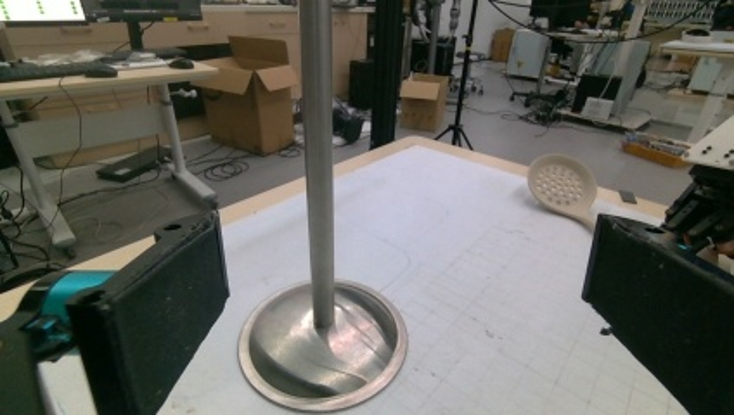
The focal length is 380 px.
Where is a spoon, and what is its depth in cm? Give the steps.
Pixel: (561, 184)
Endpoints: (554, 211), (578, 161)
Apparent size = √((578 - 554)² + (211 - 161)²) = 55 px
True size ≈ 8.7 cm
Distance from the camera = focal length · true size / apparent size = 380 · 8.7 / 55 = 60.1 cm
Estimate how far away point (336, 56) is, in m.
3.22
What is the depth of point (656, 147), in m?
2.55
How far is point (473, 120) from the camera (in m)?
3.26
